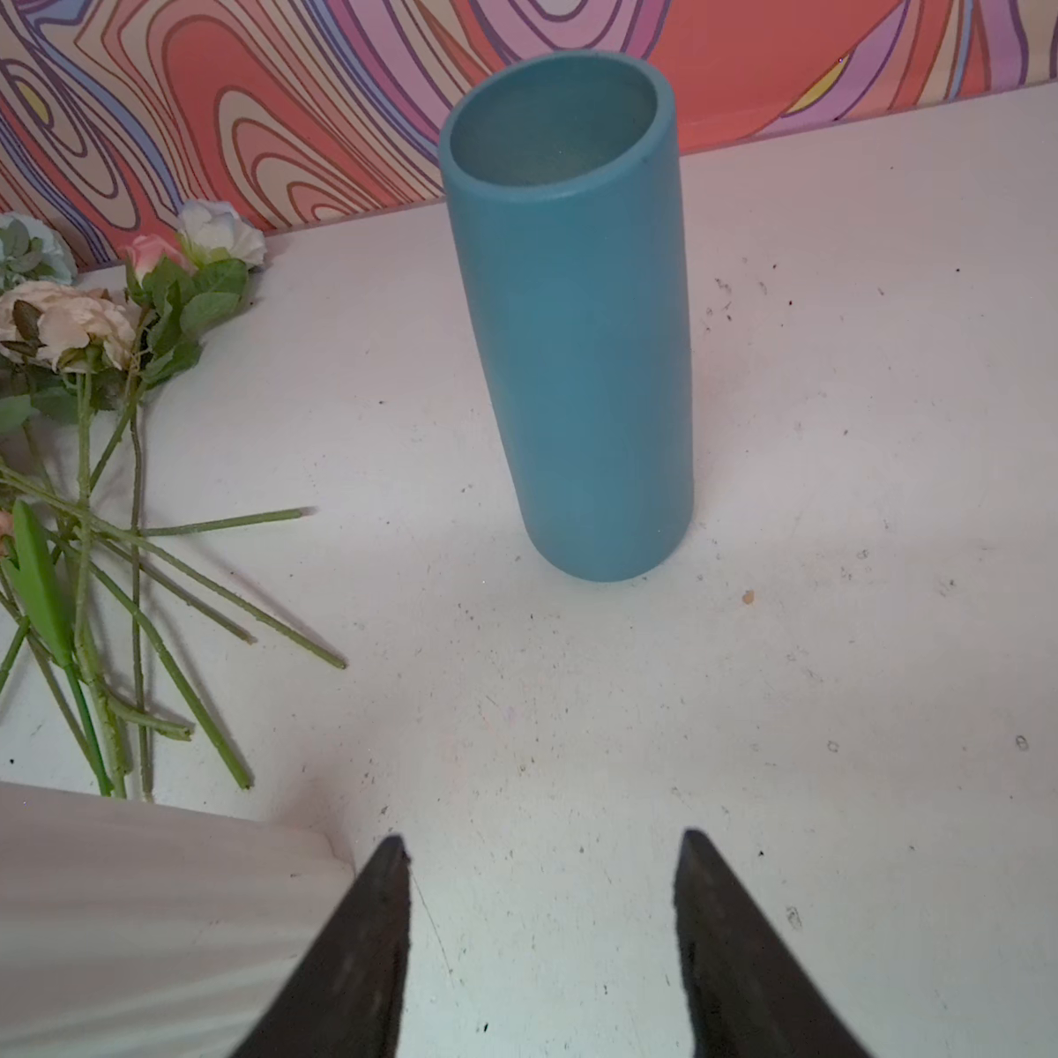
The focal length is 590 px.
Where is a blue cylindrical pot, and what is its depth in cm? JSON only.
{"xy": [562, 134], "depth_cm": 20.3}
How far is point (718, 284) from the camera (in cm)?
43.3
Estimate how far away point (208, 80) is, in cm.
51.9
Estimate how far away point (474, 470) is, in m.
0.40
